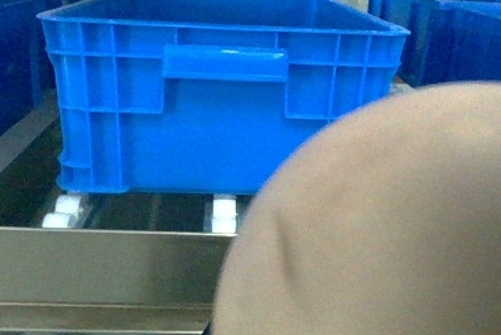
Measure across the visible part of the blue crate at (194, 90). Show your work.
Actual size: about 29.2 cm
Edge pixels: (58, 90), (388, 90)
Size in pixels = 388 - 58 = 330 px
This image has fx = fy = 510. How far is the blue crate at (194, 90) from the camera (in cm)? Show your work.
Depth = focal length * actual size / size in pixels = 510 * 29.2 / 330 = 45.1 cm
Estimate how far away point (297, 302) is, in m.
0.072
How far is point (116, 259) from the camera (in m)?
0.394
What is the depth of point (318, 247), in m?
0.073
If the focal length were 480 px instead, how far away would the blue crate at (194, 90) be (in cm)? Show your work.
Depth = focal length * actual size / size in pixels = 480 * 29.2 / 330 = 42.5 cm
